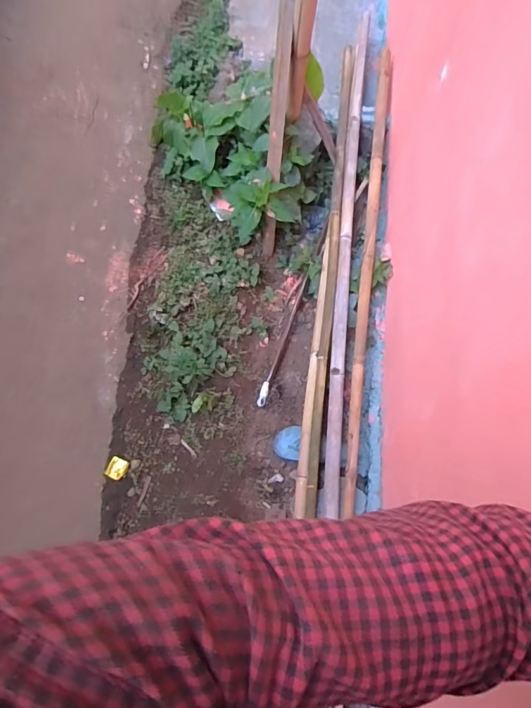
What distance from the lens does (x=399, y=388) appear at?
1.251 meters

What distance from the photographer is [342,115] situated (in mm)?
1698

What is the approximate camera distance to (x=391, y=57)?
1734 millimetres

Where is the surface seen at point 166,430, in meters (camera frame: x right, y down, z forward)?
(-0.321, 0.251, 1.402)

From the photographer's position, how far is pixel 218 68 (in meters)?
1.901

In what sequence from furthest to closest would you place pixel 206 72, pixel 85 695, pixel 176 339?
1. pixel 206 72
2. pixel 176 339
3. pixel 85 695

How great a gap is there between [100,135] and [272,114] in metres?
0.843

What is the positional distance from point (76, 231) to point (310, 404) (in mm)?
1074

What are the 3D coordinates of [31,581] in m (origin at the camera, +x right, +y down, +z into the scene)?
(-0.075, 0.073, 0.136)

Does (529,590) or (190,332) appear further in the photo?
(190,332)

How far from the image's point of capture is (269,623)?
0.155 m

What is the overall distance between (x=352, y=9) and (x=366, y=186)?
3.505 feet

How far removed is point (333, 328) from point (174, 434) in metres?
0.621

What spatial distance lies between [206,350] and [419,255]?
0.722m

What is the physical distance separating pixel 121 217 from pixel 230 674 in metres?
1.736

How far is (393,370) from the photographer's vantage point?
4.318ft

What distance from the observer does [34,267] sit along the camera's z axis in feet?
5.131

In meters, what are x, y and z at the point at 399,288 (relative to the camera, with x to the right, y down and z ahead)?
(0.419, -0.202, 1.358)

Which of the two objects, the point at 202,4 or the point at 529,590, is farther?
the point at 202,4

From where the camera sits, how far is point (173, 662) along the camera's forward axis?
13.4 cm

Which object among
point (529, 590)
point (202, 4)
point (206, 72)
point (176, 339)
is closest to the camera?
point (529, 590)

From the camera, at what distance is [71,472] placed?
136.7cm

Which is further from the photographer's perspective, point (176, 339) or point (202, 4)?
point (202, 4)
